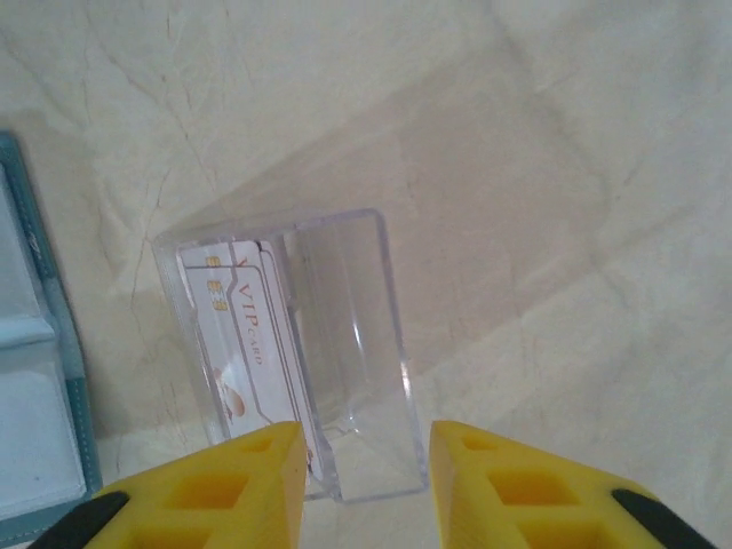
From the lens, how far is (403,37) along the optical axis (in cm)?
19.0

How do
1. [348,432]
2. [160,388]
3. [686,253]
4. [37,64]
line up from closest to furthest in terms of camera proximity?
[37,64]
[160,388]
[348,432]
[686,253]

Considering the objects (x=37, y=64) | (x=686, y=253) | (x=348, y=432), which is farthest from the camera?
(x=686, y=253)

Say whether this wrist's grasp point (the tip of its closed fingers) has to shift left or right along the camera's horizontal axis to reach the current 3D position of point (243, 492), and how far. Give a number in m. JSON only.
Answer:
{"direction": "left", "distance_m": 0.019}

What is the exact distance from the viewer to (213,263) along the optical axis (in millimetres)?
168

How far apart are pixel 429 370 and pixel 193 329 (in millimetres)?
112

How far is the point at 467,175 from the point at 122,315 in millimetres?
163

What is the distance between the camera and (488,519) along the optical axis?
0.187 ft

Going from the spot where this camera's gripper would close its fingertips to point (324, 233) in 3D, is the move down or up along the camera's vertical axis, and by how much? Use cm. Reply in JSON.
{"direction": "up", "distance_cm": 5.4}

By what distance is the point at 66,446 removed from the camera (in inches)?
6.81

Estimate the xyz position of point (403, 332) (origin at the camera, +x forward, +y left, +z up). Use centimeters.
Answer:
(21.5, -2.0, -2.7)

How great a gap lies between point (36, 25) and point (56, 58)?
12 millimetres

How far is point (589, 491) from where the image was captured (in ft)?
0.205

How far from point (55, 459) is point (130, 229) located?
0.094 m

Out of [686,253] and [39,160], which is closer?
[39,160]

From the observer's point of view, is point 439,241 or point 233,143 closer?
point 233,143

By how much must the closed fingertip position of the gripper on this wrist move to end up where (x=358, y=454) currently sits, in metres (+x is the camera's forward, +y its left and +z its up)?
(0.130, 0.003, -0.053)

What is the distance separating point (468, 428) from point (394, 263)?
128mm

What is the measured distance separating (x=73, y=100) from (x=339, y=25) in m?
0.108

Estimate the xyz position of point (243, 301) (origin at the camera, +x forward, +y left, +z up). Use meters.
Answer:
(0.162, 0.042, -0.009)

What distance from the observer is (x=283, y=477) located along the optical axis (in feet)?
0.235

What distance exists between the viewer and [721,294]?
250 mm

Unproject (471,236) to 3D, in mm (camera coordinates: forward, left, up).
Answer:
(213, -53, 19)

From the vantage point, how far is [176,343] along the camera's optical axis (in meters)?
0.195

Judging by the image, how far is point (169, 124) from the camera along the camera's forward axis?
0.584 ft

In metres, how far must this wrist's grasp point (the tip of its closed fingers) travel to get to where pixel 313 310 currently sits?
0.115
